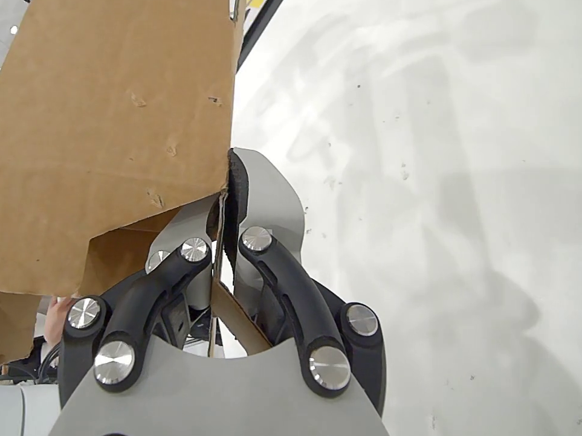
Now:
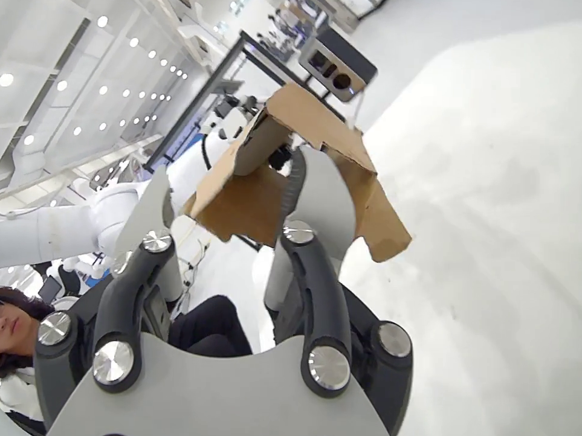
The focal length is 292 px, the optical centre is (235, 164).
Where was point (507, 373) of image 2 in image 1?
[481, 249]
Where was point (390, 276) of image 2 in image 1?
[338, 146]
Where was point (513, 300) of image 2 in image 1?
[490, 158]
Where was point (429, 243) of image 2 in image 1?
[383, 100]
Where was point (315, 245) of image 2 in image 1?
on the gripper
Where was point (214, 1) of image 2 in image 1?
out of view
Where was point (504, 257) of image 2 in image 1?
[480, 104]
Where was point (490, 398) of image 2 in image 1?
[458, 280]
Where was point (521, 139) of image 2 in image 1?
out of view
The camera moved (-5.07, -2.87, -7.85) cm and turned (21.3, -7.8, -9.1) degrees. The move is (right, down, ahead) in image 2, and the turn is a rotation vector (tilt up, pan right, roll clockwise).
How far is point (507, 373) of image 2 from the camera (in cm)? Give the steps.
Same point in image 1: (481, 249)
Lens distortion: too large to triangulate
Depth by eye ≈ 17.9 cm
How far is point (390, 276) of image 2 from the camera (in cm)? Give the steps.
Same point in image 1: (338, 146)
Lens distortion: too large to triangulate
Depth by eye ≈ 32.2 cm
